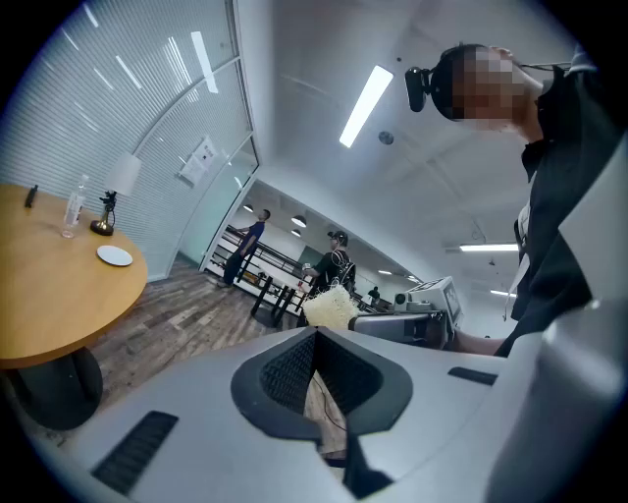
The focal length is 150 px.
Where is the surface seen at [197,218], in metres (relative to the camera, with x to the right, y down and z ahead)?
(-1.600, -0.475, 1.693)

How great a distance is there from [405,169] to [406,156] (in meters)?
0.24

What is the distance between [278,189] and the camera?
9.085ft

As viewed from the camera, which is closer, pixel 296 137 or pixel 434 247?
pixel 296 137

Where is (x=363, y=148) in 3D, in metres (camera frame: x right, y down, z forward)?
(0.802, -1.710, 2.062)

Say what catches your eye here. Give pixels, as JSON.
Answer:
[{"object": "sponge", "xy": [329, 307]}]

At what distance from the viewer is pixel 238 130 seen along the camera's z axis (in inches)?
54.64

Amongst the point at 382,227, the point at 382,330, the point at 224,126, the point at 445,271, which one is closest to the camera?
the point at 382,330

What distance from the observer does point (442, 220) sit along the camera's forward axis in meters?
2.56

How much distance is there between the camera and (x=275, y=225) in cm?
441.6

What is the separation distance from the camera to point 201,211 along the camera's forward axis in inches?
67.12

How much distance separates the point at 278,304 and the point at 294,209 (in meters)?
2.78

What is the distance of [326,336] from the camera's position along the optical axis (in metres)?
0.09

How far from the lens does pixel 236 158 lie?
178.6cm

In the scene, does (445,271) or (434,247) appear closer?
(434,247)

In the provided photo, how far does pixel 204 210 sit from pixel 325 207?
219.3 centimetres

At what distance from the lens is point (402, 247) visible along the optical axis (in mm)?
3472

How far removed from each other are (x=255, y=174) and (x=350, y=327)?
3060 mm
